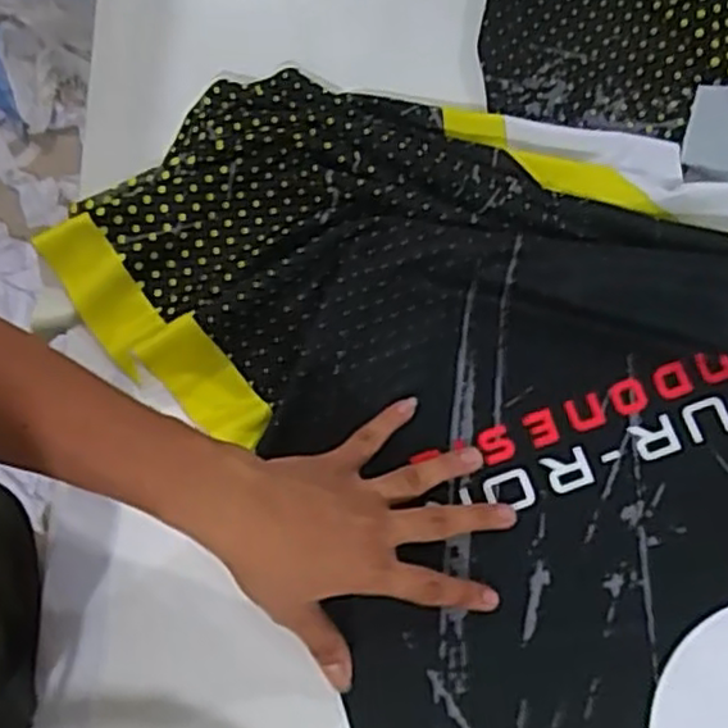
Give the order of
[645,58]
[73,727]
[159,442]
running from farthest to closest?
[645,58] > [73,727] > [159,442]

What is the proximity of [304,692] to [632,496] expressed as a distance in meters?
0.231

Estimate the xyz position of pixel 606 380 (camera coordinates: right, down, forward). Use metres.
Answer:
(0.157, 0.008, 0.562)

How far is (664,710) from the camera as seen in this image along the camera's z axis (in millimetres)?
528

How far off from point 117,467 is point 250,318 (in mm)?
157

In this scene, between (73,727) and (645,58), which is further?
(645,58)

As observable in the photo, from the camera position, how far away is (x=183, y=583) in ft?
1.783

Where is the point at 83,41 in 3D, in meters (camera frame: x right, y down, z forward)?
(-0.516, -0.591, 1.459)

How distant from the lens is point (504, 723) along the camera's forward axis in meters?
0.527

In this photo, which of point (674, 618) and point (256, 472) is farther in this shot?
point (674, 618)

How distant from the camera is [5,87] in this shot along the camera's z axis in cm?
146.9

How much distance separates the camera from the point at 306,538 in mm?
467

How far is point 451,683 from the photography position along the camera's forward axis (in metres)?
0.530

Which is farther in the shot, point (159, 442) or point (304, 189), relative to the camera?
point (304, 189)

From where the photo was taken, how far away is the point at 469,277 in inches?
21.93

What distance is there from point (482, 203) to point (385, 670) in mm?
293

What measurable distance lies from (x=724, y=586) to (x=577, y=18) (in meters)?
0.401

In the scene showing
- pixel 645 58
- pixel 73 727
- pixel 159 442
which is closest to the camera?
pixel 159 442

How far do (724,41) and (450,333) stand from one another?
11.15 inches

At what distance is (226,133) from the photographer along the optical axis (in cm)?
56.5

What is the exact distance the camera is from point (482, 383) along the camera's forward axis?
0.563 m

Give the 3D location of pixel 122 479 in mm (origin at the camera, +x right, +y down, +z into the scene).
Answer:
(-122, 56, 433)

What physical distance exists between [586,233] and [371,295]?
147 mm
